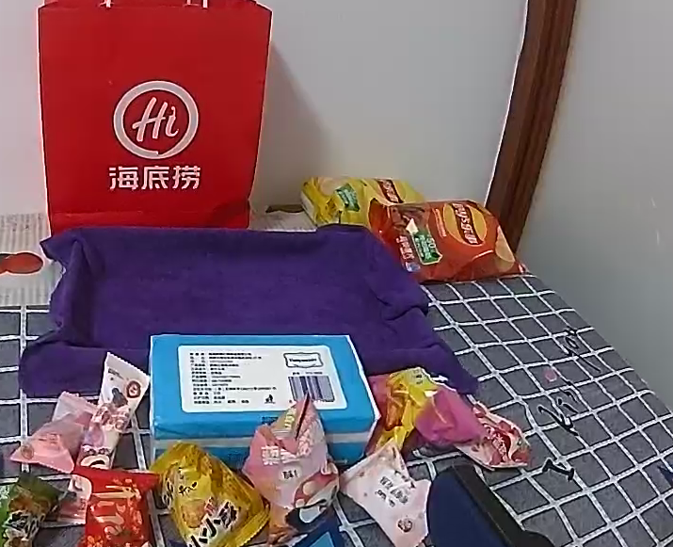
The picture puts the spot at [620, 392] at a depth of 574 mm.
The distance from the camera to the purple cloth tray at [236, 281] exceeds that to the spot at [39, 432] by 238 mm.
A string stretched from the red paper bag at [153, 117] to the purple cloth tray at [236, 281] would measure 189 mm.
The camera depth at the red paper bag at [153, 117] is 539 mm.
